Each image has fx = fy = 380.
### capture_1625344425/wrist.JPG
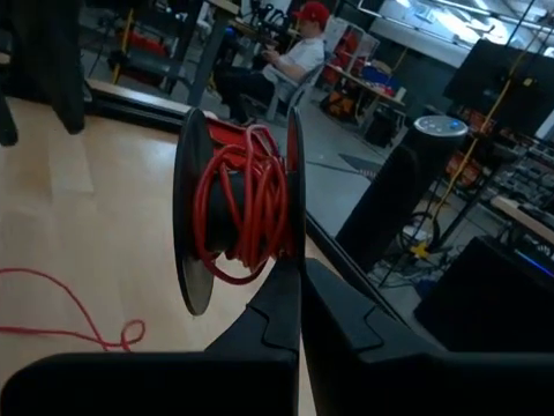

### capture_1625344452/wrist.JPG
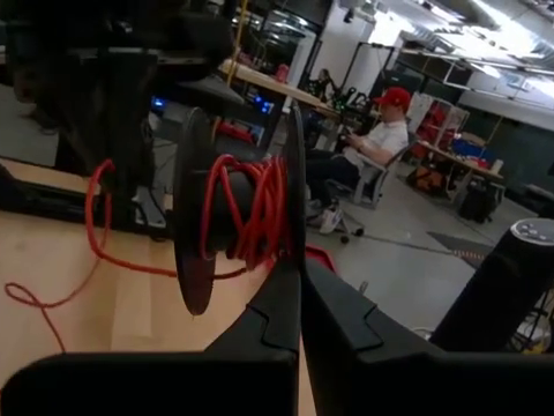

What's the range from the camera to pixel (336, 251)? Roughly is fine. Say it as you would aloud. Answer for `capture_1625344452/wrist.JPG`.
one hundred eleven inches
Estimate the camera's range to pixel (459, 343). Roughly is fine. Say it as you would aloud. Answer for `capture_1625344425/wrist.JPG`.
seventy-seven inches
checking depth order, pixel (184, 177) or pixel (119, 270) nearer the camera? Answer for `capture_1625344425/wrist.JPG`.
pixel (184, 177)
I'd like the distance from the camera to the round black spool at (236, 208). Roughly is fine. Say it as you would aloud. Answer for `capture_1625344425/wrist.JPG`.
four inches
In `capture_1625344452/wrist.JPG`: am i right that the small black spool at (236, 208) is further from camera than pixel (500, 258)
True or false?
false
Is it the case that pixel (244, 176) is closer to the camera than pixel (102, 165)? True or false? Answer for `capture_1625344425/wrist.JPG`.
true
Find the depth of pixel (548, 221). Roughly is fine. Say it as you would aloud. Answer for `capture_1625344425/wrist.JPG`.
eighty-two inches
